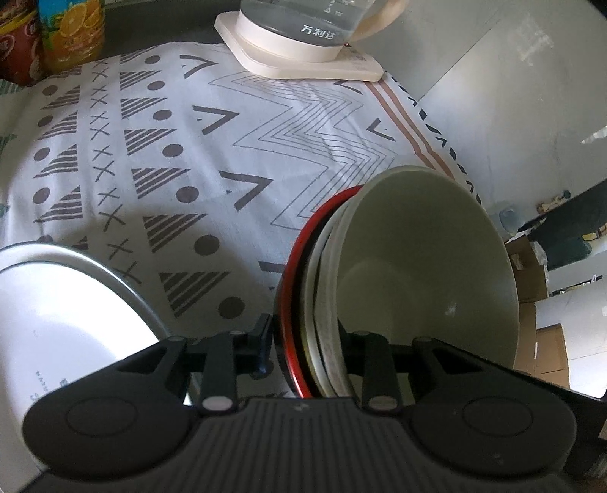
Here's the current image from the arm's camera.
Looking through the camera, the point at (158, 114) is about 8.2 inches away.
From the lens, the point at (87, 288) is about 5.0 inches away.
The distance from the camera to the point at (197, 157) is 8.2 inches.
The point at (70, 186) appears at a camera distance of 6.3 inches.
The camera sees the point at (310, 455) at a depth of 1.8 inches.
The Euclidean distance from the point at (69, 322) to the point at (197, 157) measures 6.2 inches.
